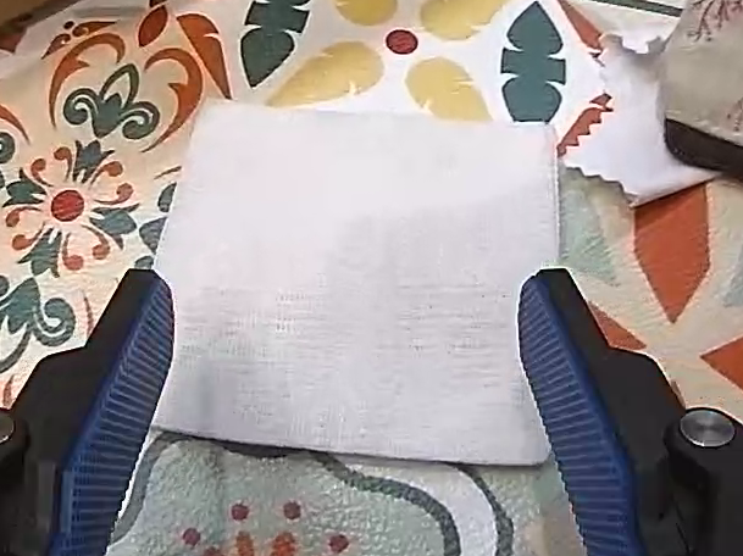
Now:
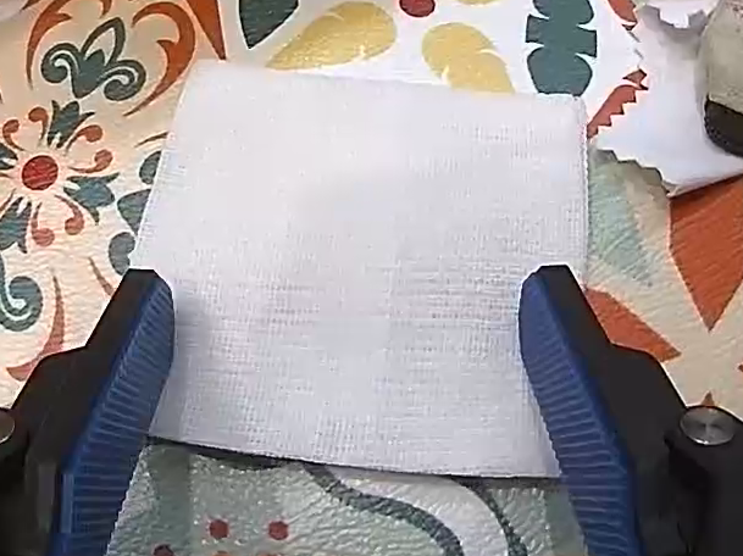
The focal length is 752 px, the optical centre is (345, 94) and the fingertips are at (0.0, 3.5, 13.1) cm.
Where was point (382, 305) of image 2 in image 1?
[375, 310]
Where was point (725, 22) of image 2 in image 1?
[680, 47]
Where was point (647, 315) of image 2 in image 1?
[614, 312]
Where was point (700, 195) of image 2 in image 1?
[662, 204]
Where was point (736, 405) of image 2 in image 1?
[717, 398]
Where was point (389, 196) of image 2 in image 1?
[380, 215]
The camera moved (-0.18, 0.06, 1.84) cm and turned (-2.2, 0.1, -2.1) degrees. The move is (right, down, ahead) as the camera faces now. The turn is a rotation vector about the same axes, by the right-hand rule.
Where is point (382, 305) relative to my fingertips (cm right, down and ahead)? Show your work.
Match in image 1: (375, 310)
Lens distortion: small
Corrected for the turn = (375, 310) rotated by (2.2, -0.1, 2.1) degrees = (366, 280)
Parallax in y = 280 - 305 = -25 px
Pixels from centre = 280 - 94 = 186 px
Depth = (focal length * move down - pixels from centre * move ahead) / parallax = (752 * 0.06 - 186 * 1.84) / (-25) = (45.12 - 342.24) / (-25) = -297.12 / (-25) = 11.9 cm
Right of the camera = (x - centre x) * depth / focal length = (382 - 345) * 11.9 / 752 = 0.6 cm
Down from the camera = (y - centre y) * depth / focal length = (305 - 94) * 11.9 / 752 = 3.3 cm
From the fingertips = (right, down, depth) - fingertips = (0.6, 3.3, 11.9) - (0.0, 3.5, 13.1) = (0.6, -0.2, -1.2) cm
Would closing now pinch that exact spot? yes
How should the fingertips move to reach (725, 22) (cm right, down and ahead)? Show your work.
Match in image 1: (680, 47)
Lens distortion: too large to triangulate
Depth by eye ~ 14.0 cm
Right of the camera ~ 7.8 cm
Down from the camera ~ -1.5 cm
From the fingertips = (right, down, depth) - fingertips = (7.8, -1.5, 14.0) - (0.0, 3.5, 13.1) = (7.8, -5.0, 0.9) cm
Would closing now pinch that exact spot? no
